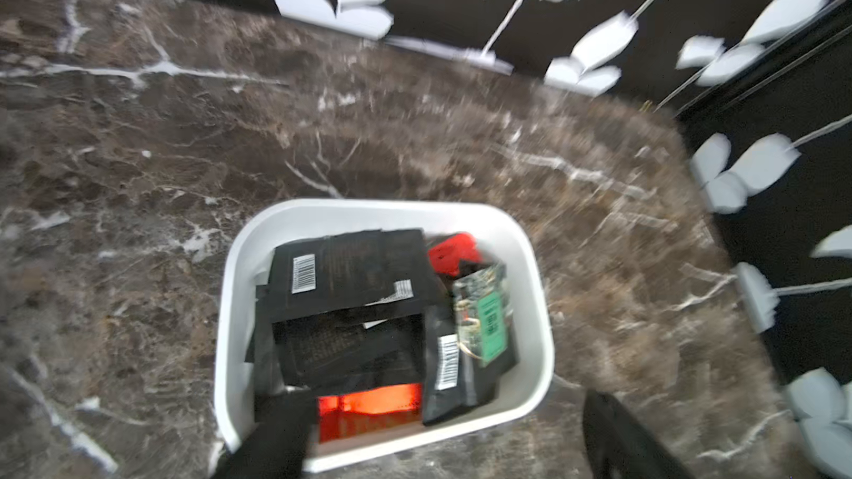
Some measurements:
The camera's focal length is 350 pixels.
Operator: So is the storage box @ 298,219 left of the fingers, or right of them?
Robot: left
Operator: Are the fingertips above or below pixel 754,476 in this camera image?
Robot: above
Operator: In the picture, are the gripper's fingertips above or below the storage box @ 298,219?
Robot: below
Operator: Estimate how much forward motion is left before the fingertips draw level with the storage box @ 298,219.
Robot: 18.2 cm
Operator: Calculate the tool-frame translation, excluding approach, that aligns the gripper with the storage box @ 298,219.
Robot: 12.1 cm to the left, 4.3 cm down
